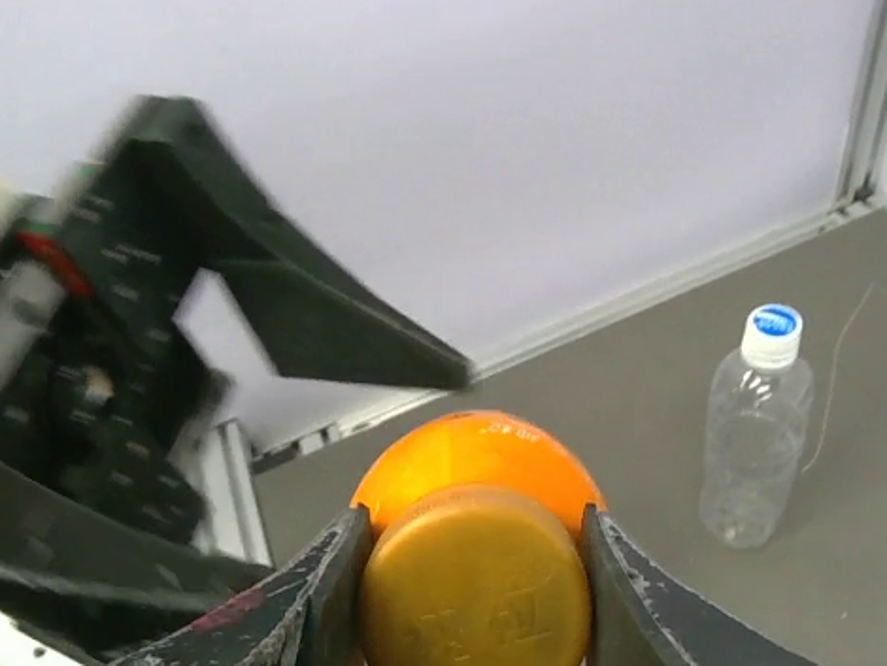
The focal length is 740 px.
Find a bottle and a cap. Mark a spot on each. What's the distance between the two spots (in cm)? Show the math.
Bottle: at (761, 391), depth ≈ 44.2 cm
Cap: at (774, 325), depth ≈ 41.5 cm
Gap in the image plane ≈ 3.6 cm
Depth gap = 44.2 − 41.5 = 2.7 cm
Distance = √(gap in the image plane² + depth gap²) = √(3.6² + 2.7²) = 4.5 cm
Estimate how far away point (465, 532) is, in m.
0.121
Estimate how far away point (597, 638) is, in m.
0.129
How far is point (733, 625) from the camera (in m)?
0.091
